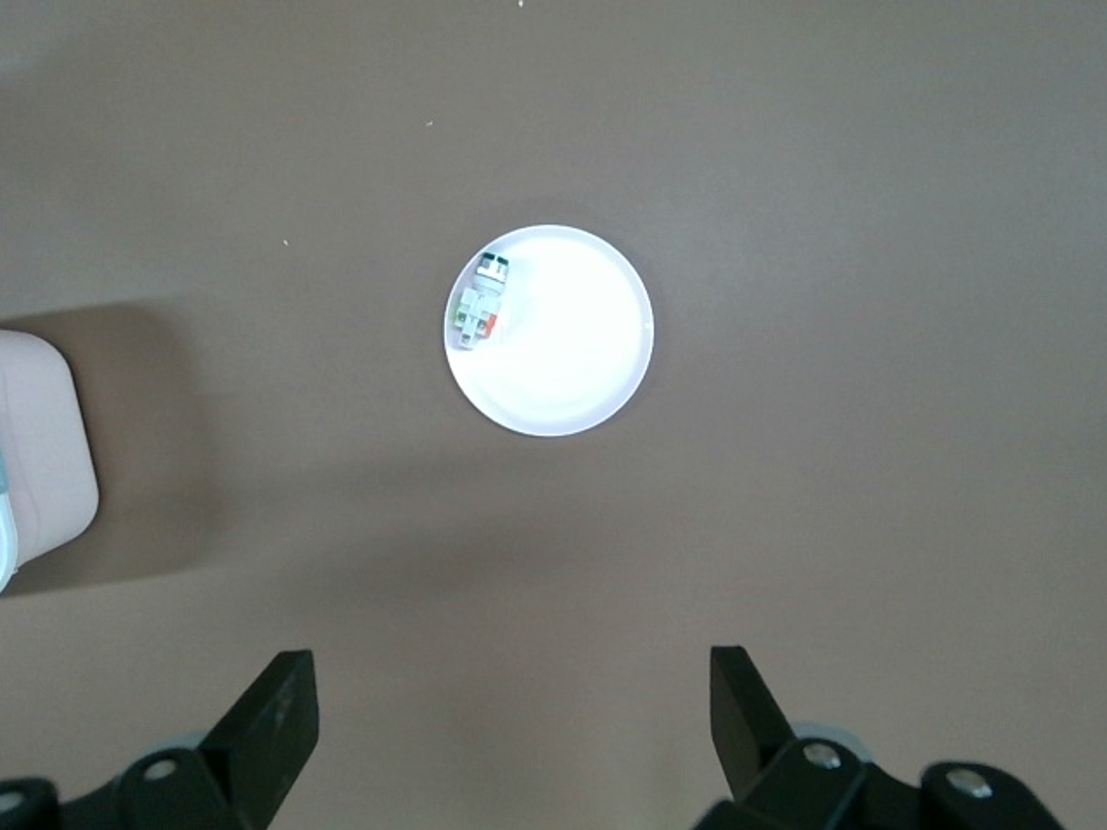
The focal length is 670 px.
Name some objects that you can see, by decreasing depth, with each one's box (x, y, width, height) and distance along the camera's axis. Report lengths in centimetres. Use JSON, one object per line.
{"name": "white round plate", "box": [443, 225, 211, 211], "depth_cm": 60.4}
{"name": "small white electronic component", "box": [453, 252, 56, 97], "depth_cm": 56.8}
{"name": "white plastic container", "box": [0, 332, 99, 259], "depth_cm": 54.9}

